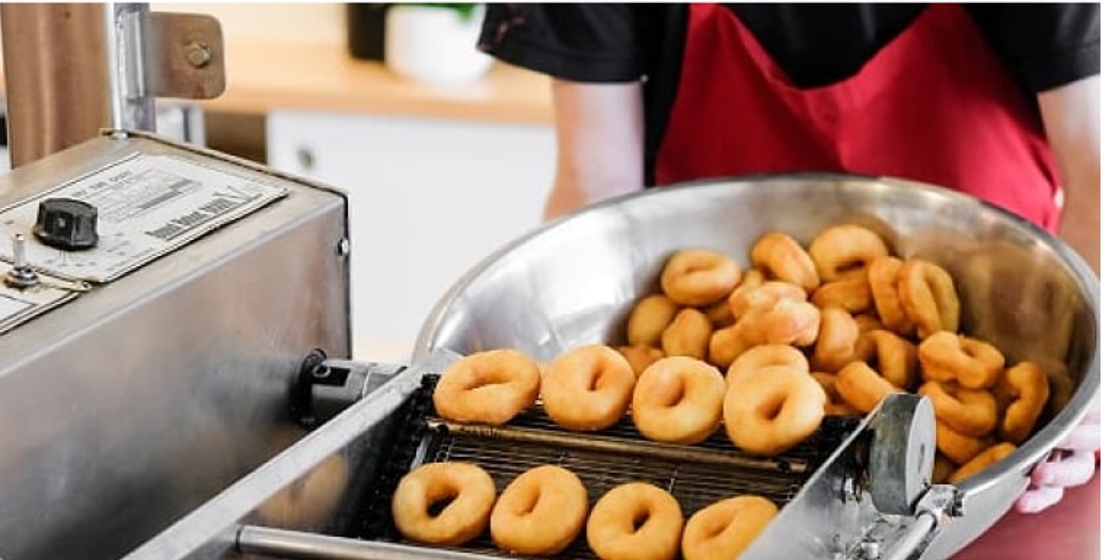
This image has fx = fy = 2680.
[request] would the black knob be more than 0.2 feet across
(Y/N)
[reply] N
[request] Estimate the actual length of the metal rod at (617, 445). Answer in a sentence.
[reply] Physically, the metal rod at (617, 445) is about 0.8 feet in length.
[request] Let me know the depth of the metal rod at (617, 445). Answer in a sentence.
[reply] Along the camera's viewing axis, the metal rod at (617, 445) is 5.9 feet out.
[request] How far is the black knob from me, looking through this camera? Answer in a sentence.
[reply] The scene depth at the black knob is 5.6 feet.
